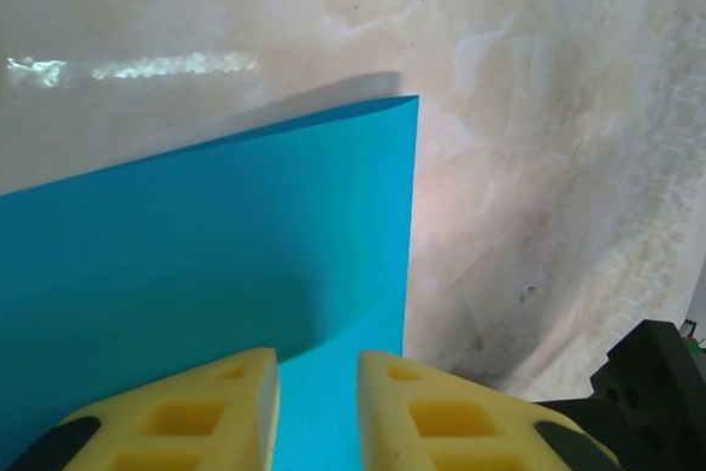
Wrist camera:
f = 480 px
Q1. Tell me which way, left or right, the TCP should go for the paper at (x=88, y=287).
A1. To reach the paper, the hand has to go left.

